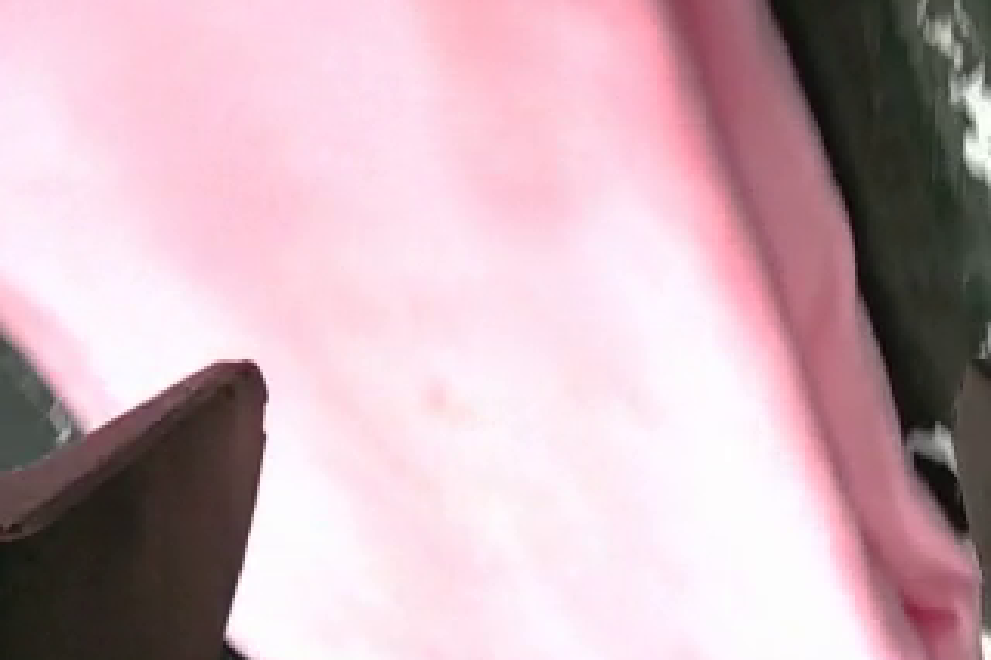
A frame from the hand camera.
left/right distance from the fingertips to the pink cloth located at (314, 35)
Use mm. Left 48 mm.
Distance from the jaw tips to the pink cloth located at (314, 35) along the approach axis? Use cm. Approx. 7.1 cm.
